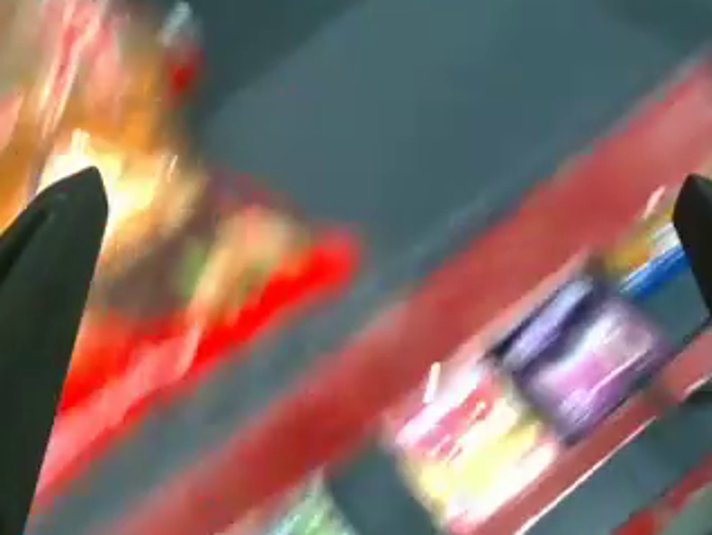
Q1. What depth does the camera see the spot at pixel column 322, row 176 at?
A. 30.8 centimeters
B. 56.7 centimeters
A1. A.

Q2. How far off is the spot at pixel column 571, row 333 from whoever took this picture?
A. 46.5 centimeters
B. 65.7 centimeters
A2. B.

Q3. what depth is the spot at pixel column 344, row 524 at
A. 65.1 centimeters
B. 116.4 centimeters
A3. A.

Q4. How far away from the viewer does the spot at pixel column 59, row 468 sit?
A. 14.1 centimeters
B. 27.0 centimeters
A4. B.

